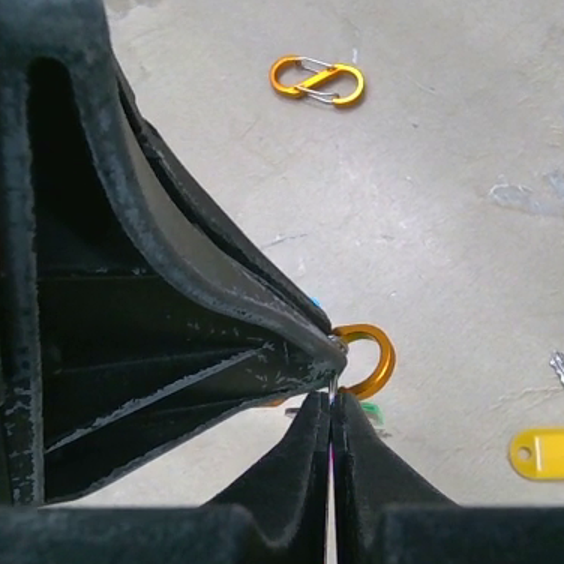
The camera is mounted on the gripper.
(1) If the image is read out row by row starting from the top, is the orange clip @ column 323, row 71 reached after the yellow-tagged key @ column 543, row 453?
Solution: no
(2) Which side of the photo, top or bottom, should a crop start from so that the yellow-tagged key @ column 543, row 453 disappears before the orange clip?
Solution: bottom
(3) If the orange clip were nudged slightly to the left in the image, would the gap between it and the yellow-tagged key @ column 543, row 453 in the photo shrink?
Solution: no
(4) If a curtain were drawn across the photo starting from the right edge, would the yellow-tagged key @ column 543, row 453 be hidden before the centre is?
Solution: yes
